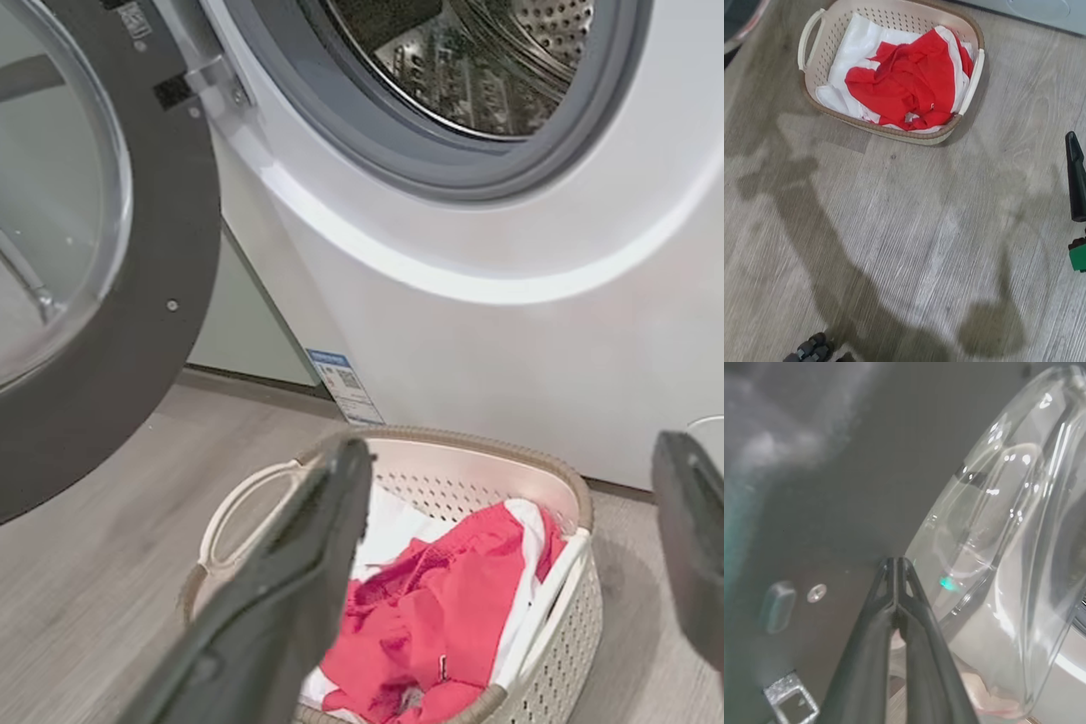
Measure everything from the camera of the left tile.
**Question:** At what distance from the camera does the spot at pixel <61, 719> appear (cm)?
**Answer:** around 71.1 cm

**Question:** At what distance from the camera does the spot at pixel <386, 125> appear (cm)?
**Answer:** around 54.6 cm

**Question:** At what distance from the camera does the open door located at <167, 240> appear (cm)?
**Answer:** around 58.0 cm

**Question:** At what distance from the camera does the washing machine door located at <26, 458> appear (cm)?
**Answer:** around 55.5 cm

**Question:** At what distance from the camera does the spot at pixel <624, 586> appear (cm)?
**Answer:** around 55.0 cm

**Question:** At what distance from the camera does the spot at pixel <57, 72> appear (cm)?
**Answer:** around 50.2 cm

